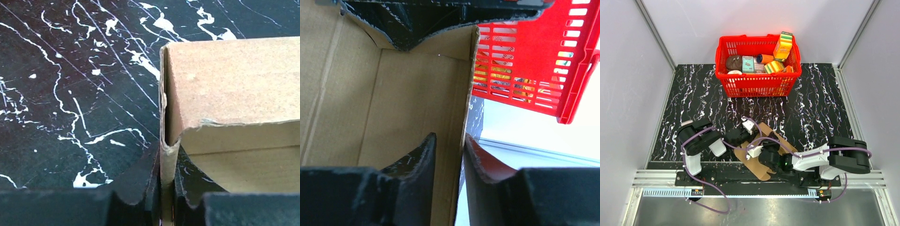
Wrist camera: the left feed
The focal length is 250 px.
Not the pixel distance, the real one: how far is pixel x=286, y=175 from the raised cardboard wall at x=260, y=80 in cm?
10.9 cm.

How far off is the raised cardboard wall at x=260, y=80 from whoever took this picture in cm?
8.5 cm.

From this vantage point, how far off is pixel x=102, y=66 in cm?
21.2 cm.

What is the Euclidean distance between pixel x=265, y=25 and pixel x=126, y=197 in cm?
23.4 cm.

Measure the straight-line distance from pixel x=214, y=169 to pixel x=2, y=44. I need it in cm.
19.9 cm.

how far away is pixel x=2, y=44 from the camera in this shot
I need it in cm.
22.1 cm.

